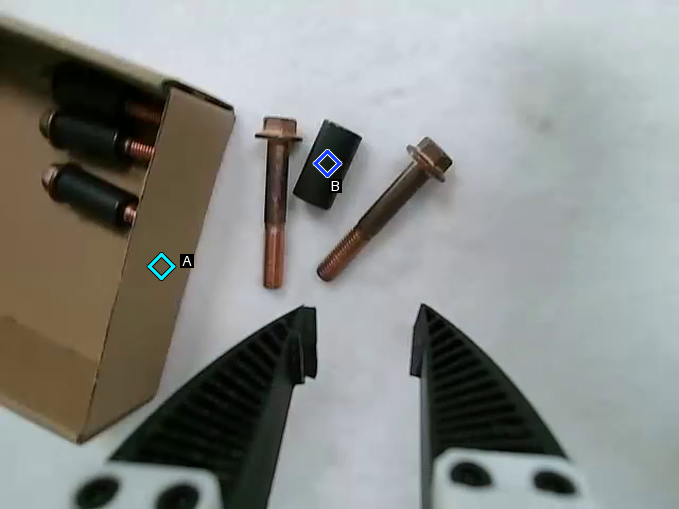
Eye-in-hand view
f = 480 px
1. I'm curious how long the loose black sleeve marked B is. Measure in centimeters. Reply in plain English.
It's about 3.6 centimeters long.
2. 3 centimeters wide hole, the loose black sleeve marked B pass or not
yes
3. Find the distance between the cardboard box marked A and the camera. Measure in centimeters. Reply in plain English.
Its depth is about 21.8 centimeters.
